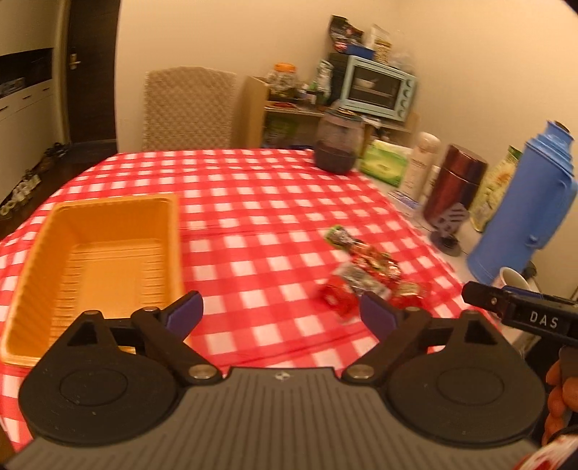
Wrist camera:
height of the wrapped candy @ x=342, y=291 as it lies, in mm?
23 mm.
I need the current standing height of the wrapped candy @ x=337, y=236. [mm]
19 mm.
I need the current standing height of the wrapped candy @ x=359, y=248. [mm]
23 mm.
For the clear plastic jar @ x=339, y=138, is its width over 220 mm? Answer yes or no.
No.
